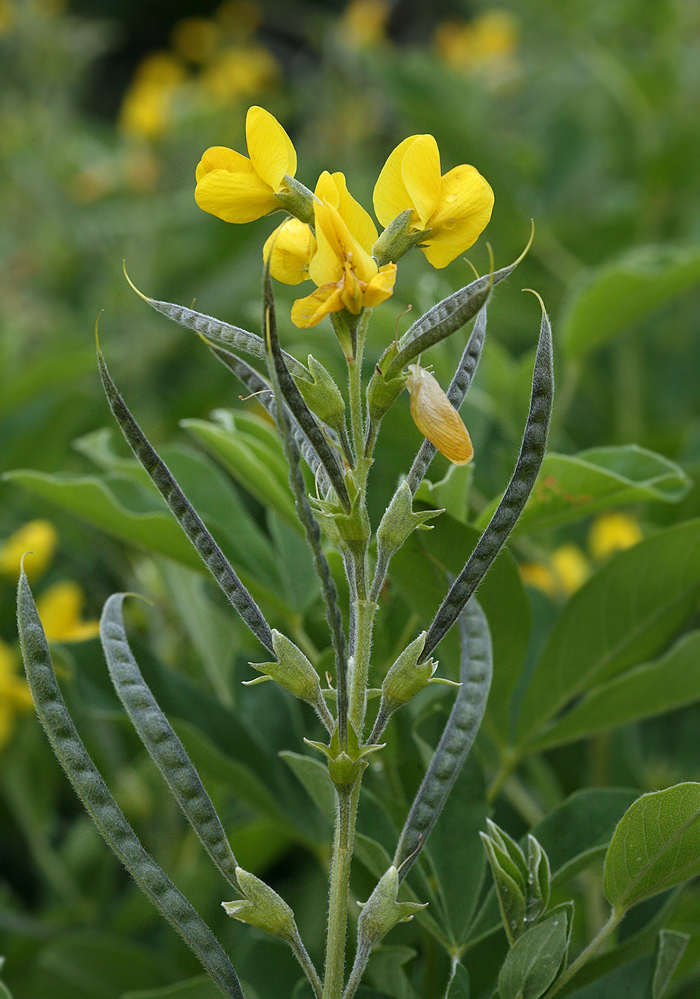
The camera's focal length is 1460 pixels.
Would you say the flower cluster seen at (340,219) lies more than 20 in from where the camera is?
no
Would you say the green leaf seen at (595,484) lies more than 7 in from where the camera is?
yes
Would you say the surface at (340,725) lies more than 6.9 in from where the camera is?
yes
Would you say the surface at (660,585) lies more than 6.6 in from where the camera is?
yes
Would you say the surface at (590,609) lies more than 20 in from where the camera is?
no
Would you say the surface at (629,839) lies more than 5.9 in from where the camera is?
yes
Between the green leaf seen at (595,484) and the flower cluster seen at (340,219), how far is it? A rough figure will do.
4 in
